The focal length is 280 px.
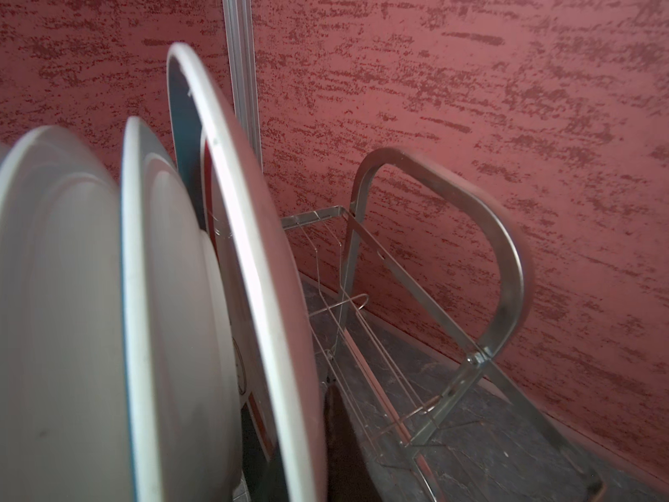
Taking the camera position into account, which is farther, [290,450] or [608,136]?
[608,136]

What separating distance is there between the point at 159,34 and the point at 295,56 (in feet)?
0.641

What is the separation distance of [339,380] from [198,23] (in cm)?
57.8

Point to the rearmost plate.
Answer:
[245, 243]

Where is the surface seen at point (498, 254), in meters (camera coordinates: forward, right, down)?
(0.165, 0.089, 0.001)

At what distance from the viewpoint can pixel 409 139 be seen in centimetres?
41.1

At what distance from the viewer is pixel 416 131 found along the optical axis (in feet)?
1.315

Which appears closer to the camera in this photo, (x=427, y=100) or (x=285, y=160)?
(x=427, y=100)

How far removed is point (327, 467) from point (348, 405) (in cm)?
46.5

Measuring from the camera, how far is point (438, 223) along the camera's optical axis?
0.451 metres

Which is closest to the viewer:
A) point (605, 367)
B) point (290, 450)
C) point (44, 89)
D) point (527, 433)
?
point (290, 450)

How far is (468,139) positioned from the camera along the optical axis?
37.2 centimetres

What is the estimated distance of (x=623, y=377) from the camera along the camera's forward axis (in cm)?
42.6

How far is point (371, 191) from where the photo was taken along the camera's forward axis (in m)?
0.487

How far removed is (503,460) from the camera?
17.81 inches

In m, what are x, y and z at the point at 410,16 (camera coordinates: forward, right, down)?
(0.339, 0.089, -0.261)

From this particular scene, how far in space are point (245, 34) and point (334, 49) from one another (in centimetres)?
16.9

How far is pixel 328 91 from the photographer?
1.443 ft
